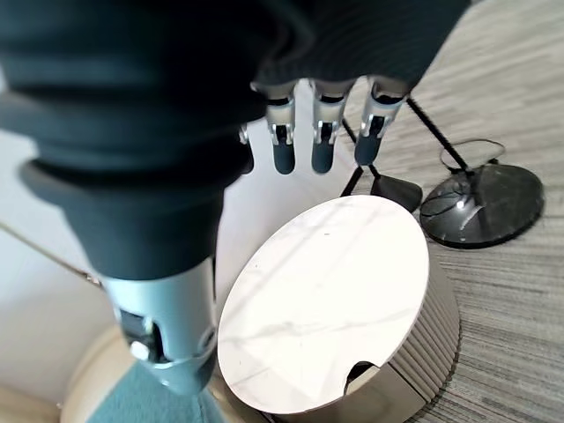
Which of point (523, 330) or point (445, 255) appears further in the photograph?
point (445, 255)

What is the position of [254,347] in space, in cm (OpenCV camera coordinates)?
(-3.6, 28.5, 63.4)

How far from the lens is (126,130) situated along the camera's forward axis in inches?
1.76

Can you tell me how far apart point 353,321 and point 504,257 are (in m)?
0.492

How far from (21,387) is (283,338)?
0.607 m

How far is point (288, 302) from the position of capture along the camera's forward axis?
0.671m

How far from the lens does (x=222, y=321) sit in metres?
0.778

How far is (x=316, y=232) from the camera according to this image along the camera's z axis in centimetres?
79.9

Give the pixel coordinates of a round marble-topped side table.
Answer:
[326,300]

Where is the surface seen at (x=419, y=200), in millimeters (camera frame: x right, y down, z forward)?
(535, -83, 997)

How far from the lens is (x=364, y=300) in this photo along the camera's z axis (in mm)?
548

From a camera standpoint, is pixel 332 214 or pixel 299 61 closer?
pixel 299 61

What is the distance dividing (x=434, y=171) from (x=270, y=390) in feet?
3.239

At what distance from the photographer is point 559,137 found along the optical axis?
0.850 metres

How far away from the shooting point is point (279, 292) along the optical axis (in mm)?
718

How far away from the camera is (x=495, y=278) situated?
0.697 m

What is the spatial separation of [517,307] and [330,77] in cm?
81.9

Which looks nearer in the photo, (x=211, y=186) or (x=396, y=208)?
(x=211, y=186)
